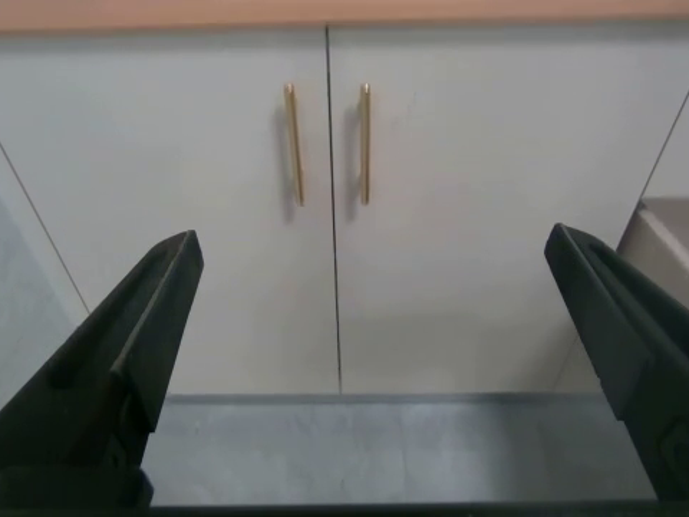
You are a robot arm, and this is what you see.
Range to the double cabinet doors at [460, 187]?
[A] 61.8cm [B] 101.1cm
A
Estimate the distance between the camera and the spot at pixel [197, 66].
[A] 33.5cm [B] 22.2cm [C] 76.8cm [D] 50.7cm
D
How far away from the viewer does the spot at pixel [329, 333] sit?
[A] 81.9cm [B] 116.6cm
A
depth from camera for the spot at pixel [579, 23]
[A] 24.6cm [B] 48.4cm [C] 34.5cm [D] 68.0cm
B
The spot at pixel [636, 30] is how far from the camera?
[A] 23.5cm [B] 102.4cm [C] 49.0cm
C
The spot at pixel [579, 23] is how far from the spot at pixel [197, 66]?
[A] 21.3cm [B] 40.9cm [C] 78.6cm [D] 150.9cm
B
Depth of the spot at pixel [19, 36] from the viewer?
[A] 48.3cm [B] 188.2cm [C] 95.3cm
A
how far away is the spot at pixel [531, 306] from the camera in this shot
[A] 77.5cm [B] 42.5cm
A
